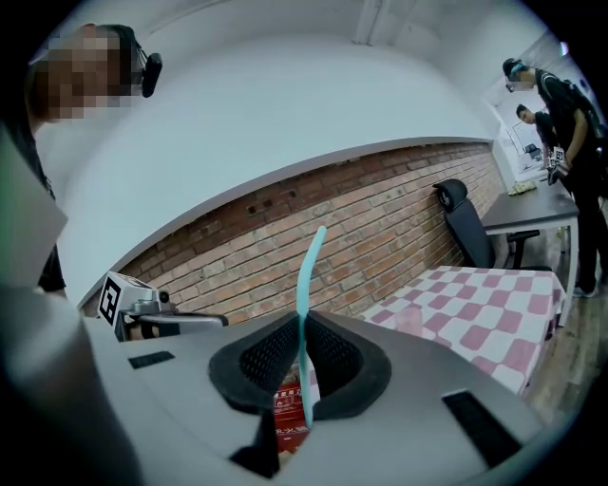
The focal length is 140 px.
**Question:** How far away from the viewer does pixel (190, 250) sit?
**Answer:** I'd estimate 57.8 cm.

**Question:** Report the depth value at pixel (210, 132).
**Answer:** Close to 45.6 cm.

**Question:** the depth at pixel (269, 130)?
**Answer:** It's about 48.2 cm away.

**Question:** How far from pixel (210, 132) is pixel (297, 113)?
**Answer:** ~38.1 cm

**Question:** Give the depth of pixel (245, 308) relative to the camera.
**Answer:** That's 57.6 cm.

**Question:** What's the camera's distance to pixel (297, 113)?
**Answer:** About 49.7 cm.

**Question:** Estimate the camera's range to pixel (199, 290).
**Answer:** Depth: 56.7 cm.

